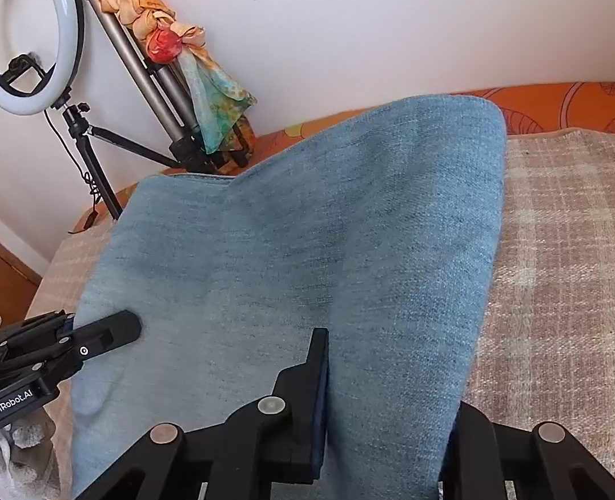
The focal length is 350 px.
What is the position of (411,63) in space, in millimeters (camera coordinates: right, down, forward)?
(96, -180, 297)

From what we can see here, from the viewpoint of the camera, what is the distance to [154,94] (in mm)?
322

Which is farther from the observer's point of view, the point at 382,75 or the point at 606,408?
the point at 382,75

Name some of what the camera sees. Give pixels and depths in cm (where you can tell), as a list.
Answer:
- ring light (27, 33)
- coloured scarf (164, 27): 26.5 cm
- pants (347, 239)

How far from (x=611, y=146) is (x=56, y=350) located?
35.2cm

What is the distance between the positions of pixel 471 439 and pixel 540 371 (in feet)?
0.349

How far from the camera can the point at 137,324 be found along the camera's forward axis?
158 millimetres

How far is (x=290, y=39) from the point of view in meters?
0.307

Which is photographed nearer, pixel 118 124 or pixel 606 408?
pixel 606 408

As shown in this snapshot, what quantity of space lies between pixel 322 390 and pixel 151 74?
1.171 feet

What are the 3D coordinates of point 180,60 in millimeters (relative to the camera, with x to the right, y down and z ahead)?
(-129, -181, 295)

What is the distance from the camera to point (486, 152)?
0.342 feet

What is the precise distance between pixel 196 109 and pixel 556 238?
329mm

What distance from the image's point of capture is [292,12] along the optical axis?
28.1 cm

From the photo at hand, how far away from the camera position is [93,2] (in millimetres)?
236

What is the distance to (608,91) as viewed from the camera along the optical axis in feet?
0.695

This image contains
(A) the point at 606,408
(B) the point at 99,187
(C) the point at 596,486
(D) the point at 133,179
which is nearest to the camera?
(C) the point at 596,486

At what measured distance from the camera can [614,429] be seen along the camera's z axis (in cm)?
9.8
